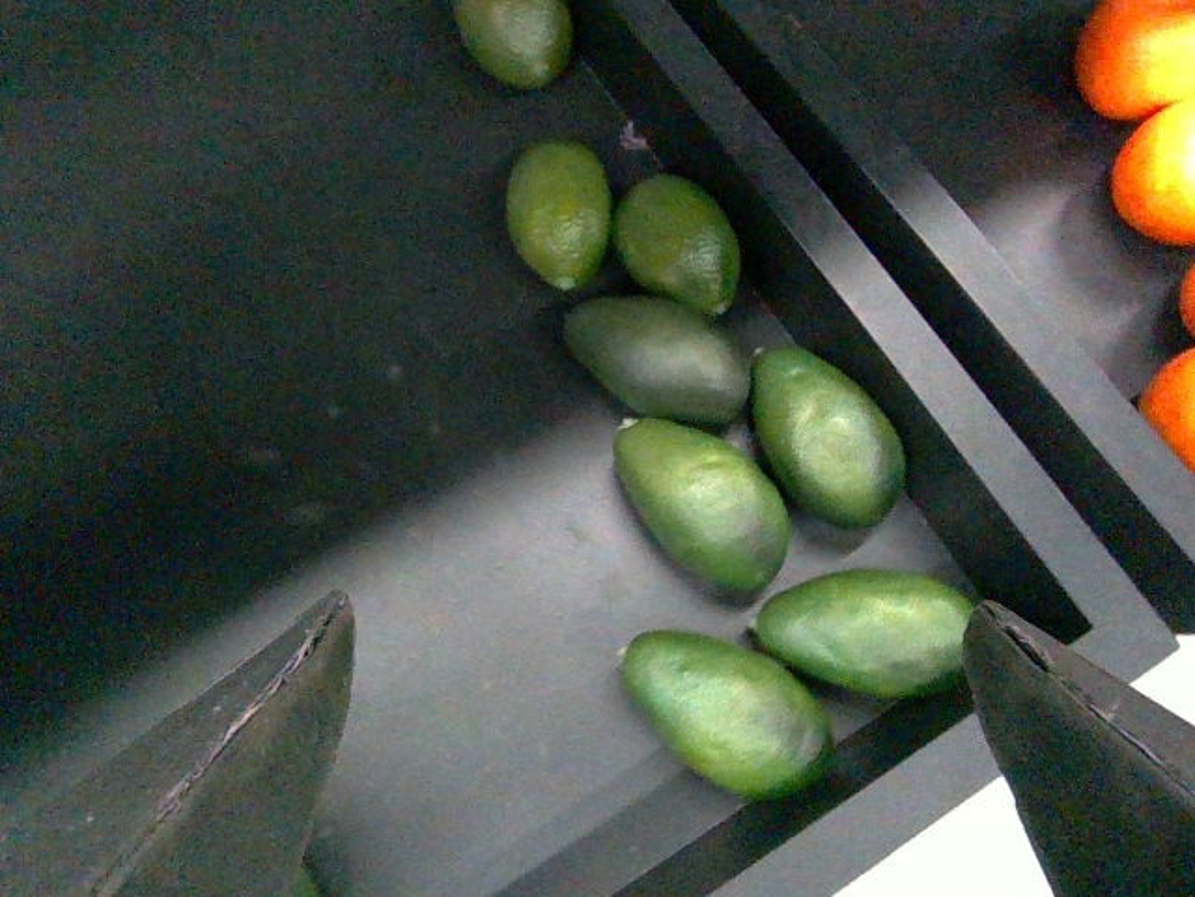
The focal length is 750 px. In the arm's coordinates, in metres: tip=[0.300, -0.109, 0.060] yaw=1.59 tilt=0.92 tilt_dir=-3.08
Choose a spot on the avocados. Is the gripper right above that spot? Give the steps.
Avocados: pixel (704, 501)
Where the gripper would land: (640, 725)
Error right in the picture ≈ 0.028 m
Error up in the picture ≈ 0.089 m
Picture right, in the arm's axes = (cos(yaw), sin(yaw)) = (cos(1.59), sin(1.59)) = (-0.019, 1.000)
Picture up, in the arm's axes = (-sin(yaw), cos(yaw)) = (-1.000, -0.019)
Move = error right × picture right + error up × picture up = 0.028 × (-0.019, 1.000) + 0.089 × (-1.000, -0.019) = (-0.090, 0.026) m
Target = tip + move = (0.300, -0.109) + (-0.090, 0.026) = (0.210, -0.083) m
Length of the move = √((-0.090)² + 0.026²) = 0.094 m
Lined up (within 0.02 m)? 0.094 ≥ 0.02, so no
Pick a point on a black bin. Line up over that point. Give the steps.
Black bin: pixel (226, 281)
Where the gripper would land: (640, 725)
Error right in the picture ≈ -0.231 m
Error up in the picture ≈ 0.230 m
Picture right, in the arm's axes = (cos(yaw), sin(yaw)) = (cos(1.59), sin(1.59)) = (-0.019, 1.000)
Picture up, in the arm's axes = (-sin(yaw), cos(yaw)) = (-1.000, -0.019)
Move = error right × picture right + error up × picture up = -0.231 × (-0.019, 1.000) + 0.230 × (-1.000, -0.019) = (-0.226, -0.235) m
Target = tip + move = (0.300, -0.109) + (-0.226, -0.235) = (0.074, -0.344) m
Length of the move = √((-0.226)² + (-0.235)²) = 0.326 m
Lined up to begin with (within 0.02 m)? 0.326 ≥ 0.02, so no
